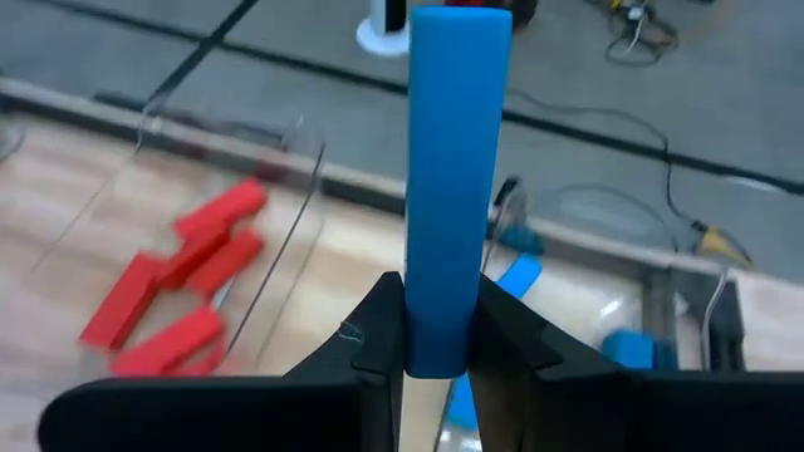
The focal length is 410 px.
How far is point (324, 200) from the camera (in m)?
0.440
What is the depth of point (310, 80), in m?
1.766
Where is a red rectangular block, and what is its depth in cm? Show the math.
Location: (233, 256)
Edges: (195, 291), (256, 235)
Size in pixels = √((256 − 195)² + (291 − 235)²) = 83 px
True size ≈ 7.3 cm
Depth = focal length × true size / size in pixels = 410 × 7.3 / 83 = 36.1 cm
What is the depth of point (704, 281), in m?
0.379
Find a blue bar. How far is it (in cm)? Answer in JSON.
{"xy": [459, 35], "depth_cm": 6.8}
